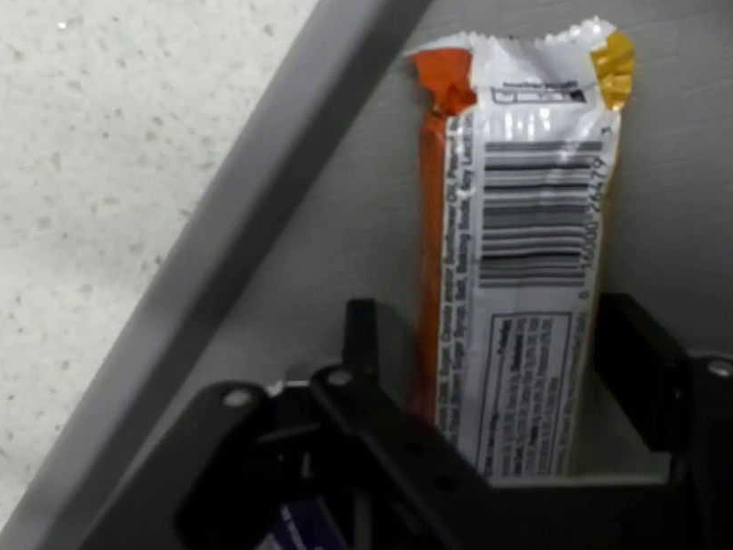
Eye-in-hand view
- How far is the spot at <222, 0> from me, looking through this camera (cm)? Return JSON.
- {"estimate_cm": 14.6}
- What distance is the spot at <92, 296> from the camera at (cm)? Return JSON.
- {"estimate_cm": 17.4}
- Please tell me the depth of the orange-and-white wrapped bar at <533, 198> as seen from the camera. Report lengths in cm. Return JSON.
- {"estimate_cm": 13.9}
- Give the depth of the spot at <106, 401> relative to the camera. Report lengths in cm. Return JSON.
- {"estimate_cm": 16.5}
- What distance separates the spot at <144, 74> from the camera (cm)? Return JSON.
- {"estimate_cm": 15.3}
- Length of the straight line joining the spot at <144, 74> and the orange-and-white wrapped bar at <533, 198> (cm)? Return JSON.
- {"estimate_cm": 9.3}
